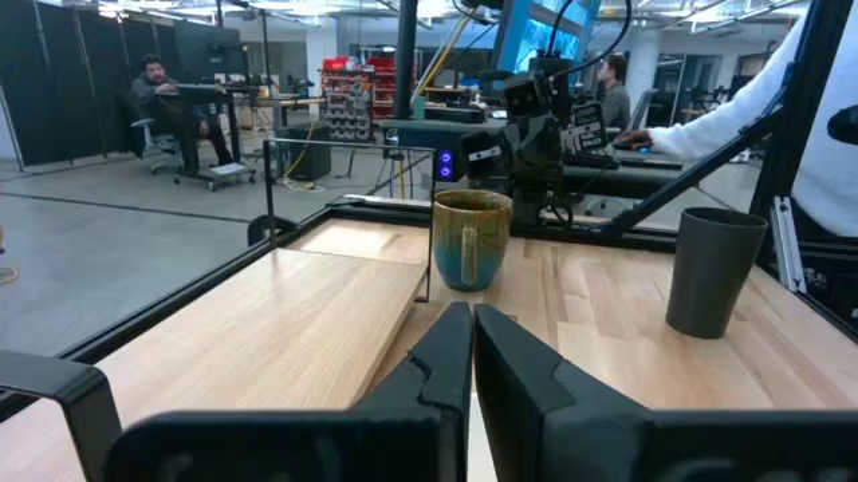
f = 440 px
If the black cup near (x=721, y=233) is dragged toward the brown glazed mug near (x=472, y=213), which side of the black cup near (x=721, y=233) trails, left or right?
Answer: Right.
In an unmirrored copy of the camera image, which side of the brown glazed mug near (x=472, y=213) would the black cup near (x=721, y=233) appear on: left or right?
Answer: Right.
